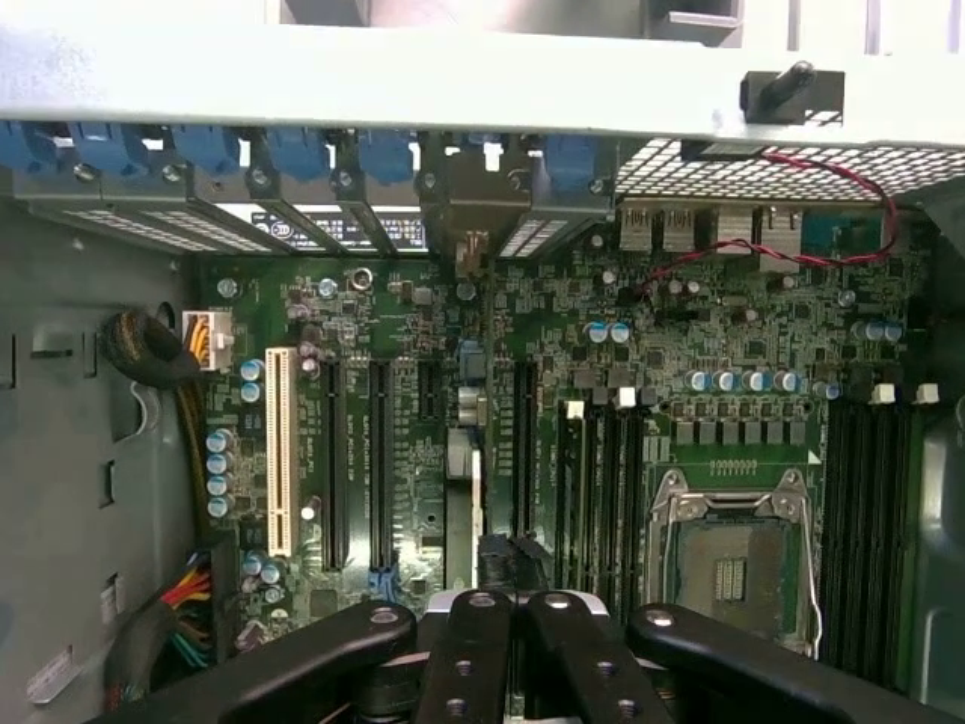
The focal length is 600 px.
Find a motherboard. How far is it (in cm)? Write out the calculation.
Position in the image: (410, 408)
Endpoints: (213, 436), (835, 439)
Apparent size = sqrt((835 - 213)**2 + (439 - 436)**2) = 622 px
True size ~ 27.2 cm
Depth = focal length * true size / apparent size = 600 * 27.2 / 622 = 26.2 cm
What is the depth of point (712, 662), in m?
0.091
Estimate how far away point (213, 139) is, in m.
0.128
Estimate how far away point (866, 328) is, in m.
0.259
